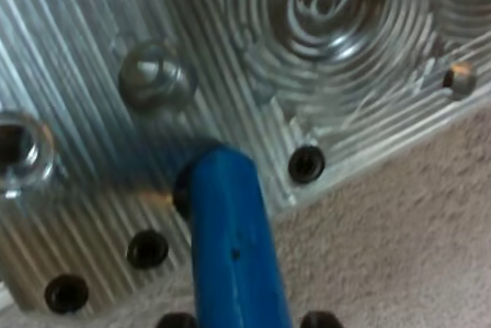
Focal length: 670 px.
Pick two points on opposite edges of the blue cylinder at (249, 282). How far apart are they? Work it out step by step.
Actual span ≈ 1.5 cm
Edge pixels: (196, 286), (281, 280)
Apparent span = sqrt((281 - 196)^2 + (286 - 280)^2) = 85 px
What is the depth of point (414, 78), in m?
0.17
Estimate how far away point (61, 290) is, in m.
0.16
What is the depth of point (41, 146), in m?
0.15
